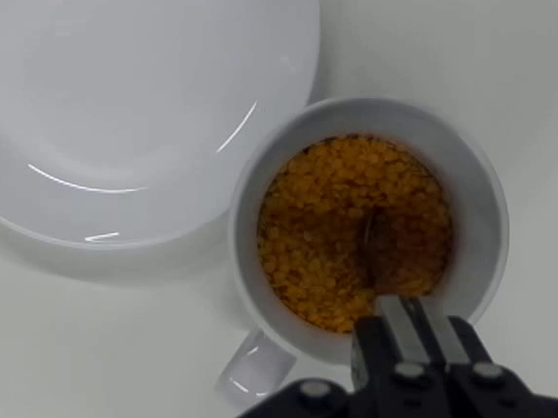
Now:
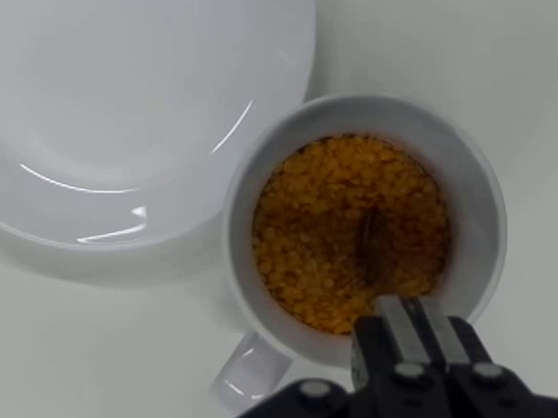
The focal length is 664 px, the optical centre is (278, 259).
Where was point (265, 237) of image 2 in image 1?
[269, 236]
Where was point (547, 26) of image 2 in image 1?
[549, 28]
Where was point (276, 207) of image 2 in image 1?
[280, 206]
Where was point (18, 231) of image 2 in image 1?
[24, 230]
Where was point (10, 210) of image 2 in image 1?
[16, 209]
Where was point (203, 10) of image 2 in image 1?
[208, 11]
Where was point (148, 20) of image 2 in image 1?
[154, 21]
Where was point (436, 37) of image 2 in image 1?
[439, 38]
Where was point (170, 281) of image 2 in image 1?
[174, 280]
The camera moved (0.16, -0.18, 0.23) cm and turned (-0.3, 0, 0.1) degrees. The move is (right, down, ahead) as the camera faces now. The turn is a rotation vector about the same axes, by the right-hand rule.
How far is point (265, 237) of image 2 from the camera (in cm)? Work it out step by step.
In image 1: (269, 236)
Lens distortion: small
Without the rotation = (269, 236) rotated by (0.3, 0, -0.1) degrees = (269, 233)
Shift in x = 269 - 265 = 4 px, too small to triangulate
Depth by eye: about 20.9 cm
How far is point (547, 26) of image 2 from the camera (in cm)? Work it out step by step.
In image 1: (549, 28)
Lens distortion: small
Without the rotation = (549, 28) rotated by (0.3, 0, -0.1) degrees = (549, 24)
Shift in x = 549 - 547 = 2 px, too small to triangulate
Depth by eye: about 29.7 cm
